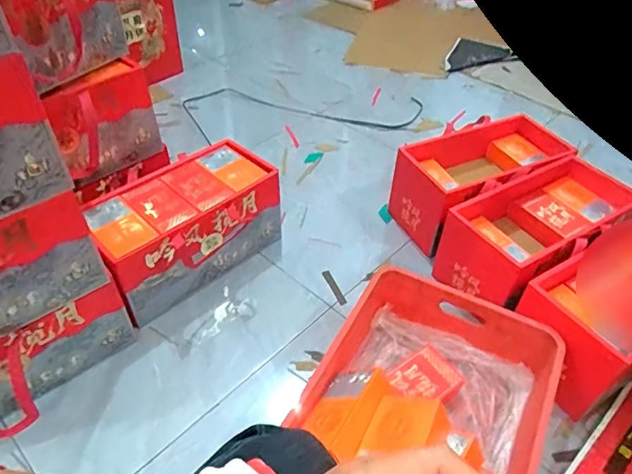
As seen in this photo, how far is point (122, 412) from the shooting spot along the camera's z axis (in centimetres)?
87.7

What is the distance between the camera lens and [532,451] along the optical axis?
696mm

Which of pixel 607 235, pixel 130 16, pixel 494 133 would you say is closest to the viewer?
pixel 607 235

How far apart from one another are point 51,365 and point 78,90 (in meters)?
0.540

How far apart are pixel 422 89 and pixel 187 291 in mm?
1297

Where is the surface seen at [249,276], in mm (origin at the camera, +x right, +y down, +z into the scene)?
(-158, 93, 1137)

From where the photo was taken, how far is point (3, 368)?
798 mm

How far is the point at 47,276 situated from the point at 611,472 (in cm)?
98.6

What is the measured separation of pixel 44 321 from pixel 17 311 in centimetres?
5.5

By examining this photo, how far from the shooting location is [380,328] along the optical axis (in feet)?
3.271

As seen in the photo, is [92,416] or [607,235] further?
[607,235]

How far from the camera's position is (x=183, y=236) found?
964mm

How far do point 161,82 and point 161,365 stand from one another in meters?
1.438

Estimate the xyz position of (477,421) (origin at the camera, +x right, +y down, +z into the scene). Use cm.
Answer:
(29.1, 33.3, 86.6)

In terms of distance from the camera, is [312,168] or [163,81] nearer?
[312,168]

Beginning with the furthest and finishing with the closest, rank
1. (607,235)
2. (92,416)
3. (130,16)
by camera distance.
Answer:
(130,16)
(607,235)
(92,416)

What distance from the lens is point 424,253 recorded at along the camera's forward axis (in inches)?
48.22

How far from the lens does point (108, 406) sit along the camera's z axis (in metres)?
0.889

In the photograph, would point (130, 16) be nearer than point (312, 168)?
No

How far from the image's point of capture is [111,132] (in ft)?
3.423

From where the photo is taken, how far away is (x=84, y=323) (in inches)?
33.79

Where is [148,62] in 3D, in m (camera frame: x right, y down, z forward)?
(-0.670, -0.699, 1.922)

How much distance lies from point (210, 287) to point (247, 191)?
0.810 ft
